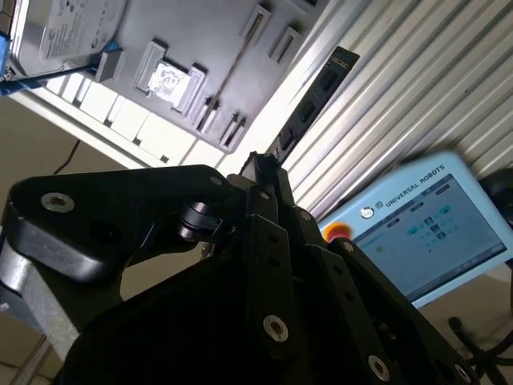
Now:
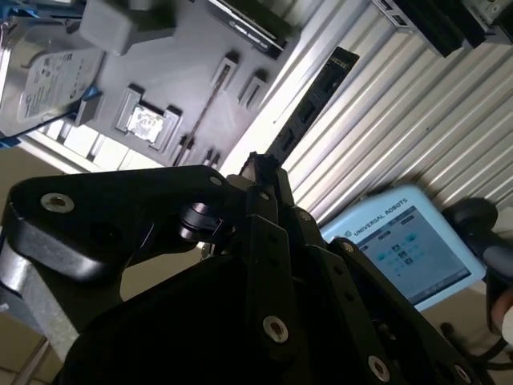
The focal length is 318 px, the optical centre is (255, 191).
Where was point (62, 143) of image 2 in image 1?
[77, 106]
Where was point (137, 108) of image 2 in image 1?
[160, 65]
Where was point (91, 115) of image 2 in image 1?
[111, 73]
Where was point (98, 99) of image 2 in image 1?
[119, 55]
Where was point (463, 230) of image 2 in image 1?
[501, 201]
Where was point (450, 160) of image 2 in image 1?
[489, 126]
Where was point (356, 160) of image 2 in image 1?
[389, 125]
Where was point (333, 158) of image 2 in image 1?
[366, 123]
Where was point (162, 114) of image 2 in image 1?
[187, 72]
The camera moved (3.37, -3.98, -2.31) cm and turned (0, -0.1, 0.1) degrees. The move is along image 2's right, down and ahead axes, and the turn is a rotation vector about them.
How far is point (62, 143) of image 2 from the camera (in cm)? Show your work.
Match in image 1: (77, 106)
Lens distortion: small
With the camera's turn undone = (77, 106) rotated by (0, 0.1, -0.1) degrees = (78, 106)
Disparity in y = 106 - 143 = -37 px
Pixels from centre = 106 - 191 = -85 px
Depth = (focal length · move down - pixels from centre · move ahead) / disparity = (318 · (-3.98) - (-85) · (-2.31)) / (-37) = (-1265.64 - 196.35) / (-37) = -1461.99 / (-37) = 39.5 cm
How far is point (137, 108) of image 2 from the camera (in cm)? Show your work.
Match in image 1: (160, 65)
Lens distortion: small
With the camera's turn undone = (160, 65) rotated by (0, 0.1, -0.1) degrees = (160, 65)
Disparity in y = 65 - 108 = -43 px
Pixels from centre = 65 - 191 = -126 px
Depth = (focal length · move down - pixels from centre · move ahead) / disparity = (318 · (-3.98) - (-126) · (-2.31)) / (-43) = (-1265.64 - 291.06) / (-43) = -1556.7 / (-43) = 36.2 cm
